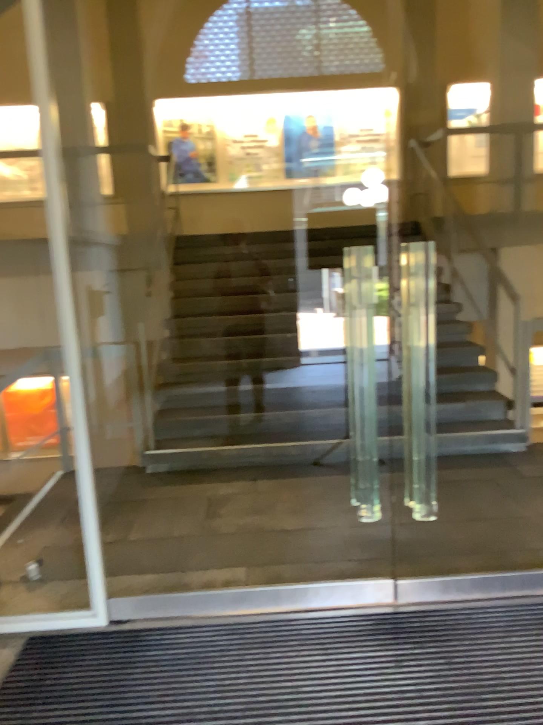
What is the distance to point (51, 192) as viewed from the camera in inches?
89.1

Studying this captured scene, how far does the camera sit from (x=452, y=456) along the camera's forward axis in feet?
14.1

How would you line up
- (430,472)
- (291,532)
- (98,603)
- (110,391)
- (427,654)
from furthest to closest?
(110,391)
(430,472)
(291,532)
(98,603)
(427,654)

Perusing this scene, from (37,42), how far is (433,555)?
9.21 ft

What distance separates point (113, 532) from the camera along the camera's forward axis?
336cm

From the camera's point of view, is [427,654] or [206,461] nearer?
[427,654]

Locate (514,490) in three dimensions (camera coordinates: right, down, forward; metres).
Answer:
(1.51, 0.83, 3.67)

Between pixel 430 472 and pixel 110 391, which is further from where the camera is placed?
pixel 110 391

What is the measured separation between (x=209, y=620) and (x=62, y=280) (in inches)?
60.0

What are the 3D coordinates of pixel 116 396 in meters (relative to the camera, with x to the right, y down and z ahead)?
(-1.15, 0.31, 4.43)

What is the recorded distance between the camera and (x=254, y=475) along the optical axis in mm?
4191

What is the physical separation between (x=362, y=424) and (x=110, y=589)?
53.1 inches

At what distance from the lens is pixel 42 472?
4262mm

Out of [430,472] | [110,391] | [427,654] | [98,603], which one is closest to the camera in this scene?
[427,654]

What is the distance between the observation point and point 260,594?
8.44 ft

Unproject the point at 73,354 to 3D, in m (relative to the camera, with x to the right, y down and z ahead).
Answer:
(-0.78, 0.00, 2.35)

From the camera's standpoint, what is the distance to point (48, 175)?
225cm

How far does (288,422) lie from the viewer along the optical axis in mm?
4645

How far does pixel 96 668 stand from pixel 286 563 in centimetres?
100

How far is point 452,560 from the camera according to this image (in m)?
2.87

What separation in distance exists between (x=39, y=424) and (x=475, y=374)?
3386 mm

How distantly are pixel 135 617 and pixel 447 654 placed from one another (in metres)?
1.26
